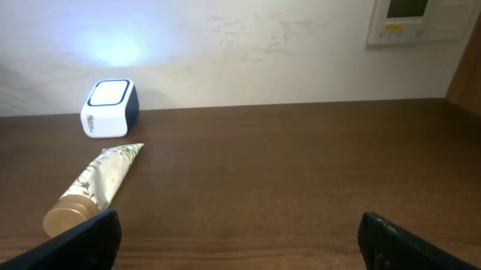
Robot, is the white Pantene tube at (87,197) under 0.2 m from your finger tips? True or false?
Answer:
False
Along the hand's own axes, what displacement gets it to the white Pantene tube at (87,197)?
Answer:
Left by 0.187 m, down by 0.124 m, forward by 0.166 m
